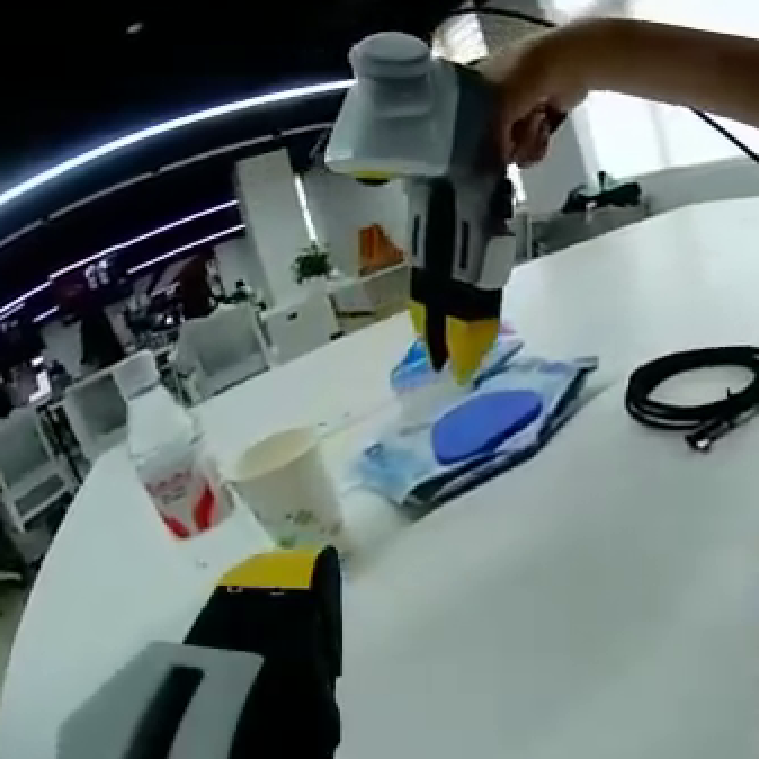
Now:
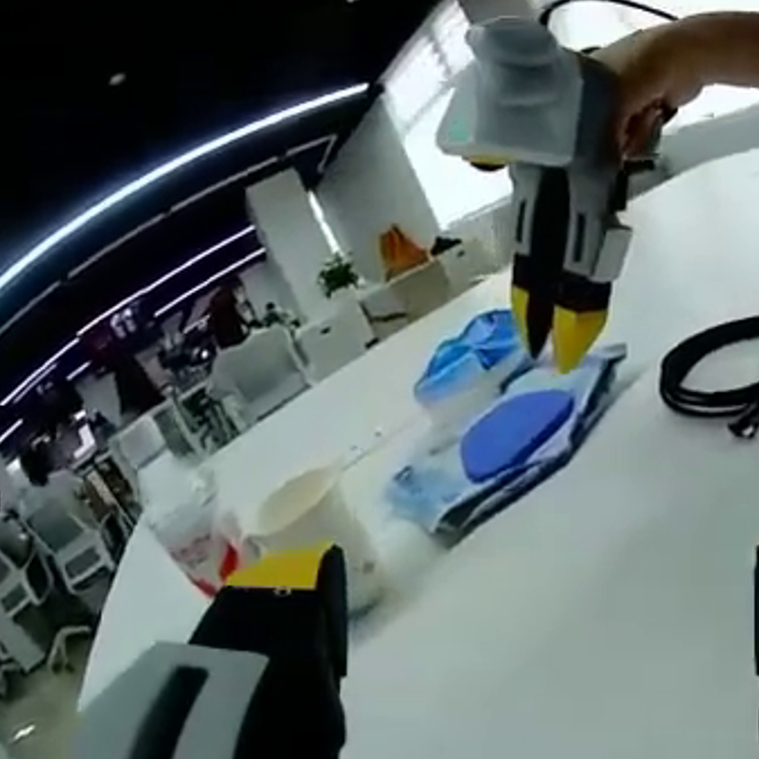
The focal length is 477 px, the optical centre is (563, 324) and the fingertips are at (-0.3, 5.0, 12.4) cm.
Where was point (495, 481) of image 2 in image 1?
[463, 464]
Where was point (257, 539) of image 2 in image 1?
[233, 484]
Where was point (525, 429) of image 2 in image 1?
[495, 422]
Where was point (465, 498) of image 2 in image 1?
[433, 476]
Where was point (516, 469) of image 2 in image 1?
[484, 456]
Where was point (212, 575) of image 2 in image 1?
[186, 514]
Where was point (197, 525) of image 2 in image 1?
[179, 461]
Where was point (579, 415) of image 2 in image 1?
[548, 416]
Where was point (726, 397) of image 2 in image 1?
[686, 412]
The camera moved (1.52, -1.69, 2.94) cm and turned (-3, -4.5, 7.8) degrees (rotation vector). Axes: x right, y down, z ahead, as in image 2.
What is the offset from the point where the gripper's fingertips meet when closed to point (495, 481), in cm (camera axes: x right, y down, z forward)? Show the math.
Match in image 1: (463, 464)
Lens distortion: small
Corrected for the turn = (463, 464) rotated by (3, 4.5, -7.8) degrees = (520, 445)
Disparity in y = 445 − 481 = -36 px
Pixels from centre = 445 − 324 = 121 px
Depth = (focal length × move down − pixels from centre × move ahead) ÷ disparity = (477 × (-1.69) − 121 × 2.94) ÷ (-36) = (-806.13 − 355.74) ÷ (-36) = -1161.87 ÷ (-36) = 32.3 cm
Right of the camera ≈ -4.8 cm
Down from the camera ≈ 11.1 cm
From the fingertips = (right, down, depth) − fingertips = (-4.8, 11.1, 32.3) − (-0.3, 5.0, 12.4) = (-4.5, 6.1, 19.9) cm
Between the fingers? no
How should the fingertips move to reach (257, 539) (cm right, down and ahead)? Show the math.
Match in image 1: (233, 484)
Lens distortion: too large to triangulate
Depth by eye ≈ 22.4 cm
Right of the camera ≈ -18.6 cm
Down from the camera ≈ 13.0 cm
From the fingertips = (right, down, depth) − fingertips = (-18.6, 13.0, 22.4) − (-0.3, 5.0, 12.4) = (-18.3, 8.0, 10.0) cm
Between the fingers? no
